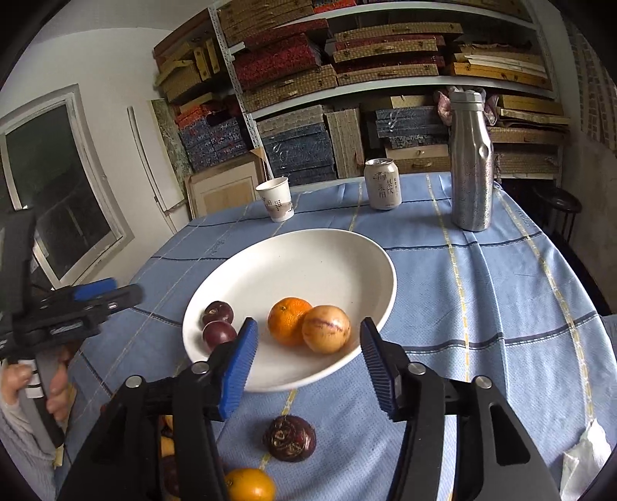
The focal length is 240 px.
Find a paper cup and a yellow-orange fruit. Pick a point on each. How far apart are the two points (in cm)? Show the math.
Paper cup: pixel (275, 199), depth ≈ 48.0 cm
Yellow-orange fruit: pixel (326, 328), depth ≈ 19.0 cm
Gap across the image ≈ 20.4 cm
Depth gap = 48.0 - 19.0 = 29.0 cm
Straight-line distance = sqrt(gap across the image^2 + depth gap^2) = sqrt(20.4^2 + 29.0^2) = 35.5 cm
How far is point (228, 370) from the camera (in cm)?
7.0
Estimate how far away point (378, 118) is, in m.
1.032
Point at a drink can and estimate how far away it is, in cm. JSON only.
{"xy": [382, 184], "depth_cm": 39.5}
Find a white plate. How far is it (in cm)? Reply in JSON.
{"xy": [308, 254], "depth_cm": 35.1}
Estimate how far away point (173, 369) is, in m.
0.243
